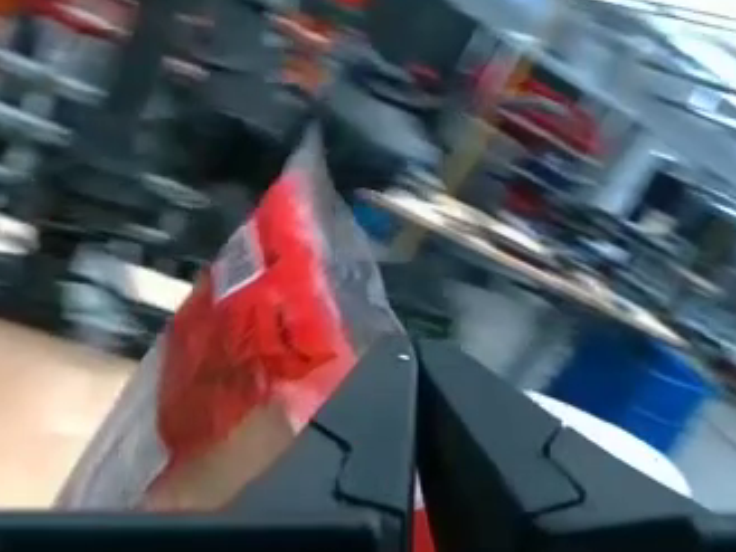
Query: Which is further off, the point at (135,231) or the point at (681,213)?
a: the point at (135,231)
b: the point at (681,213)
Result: b
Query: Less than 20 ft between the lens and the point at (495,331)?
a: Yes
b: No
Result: a
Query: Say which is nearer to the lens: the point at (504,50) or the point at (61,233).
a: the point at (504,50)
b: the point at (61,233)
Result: b
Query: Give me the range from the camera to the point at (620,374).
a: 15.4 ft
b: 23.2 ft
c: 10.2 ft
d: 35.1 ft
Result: c
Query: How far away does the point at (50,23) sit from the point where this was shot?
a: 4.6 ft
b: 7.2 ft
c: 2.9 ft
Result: b
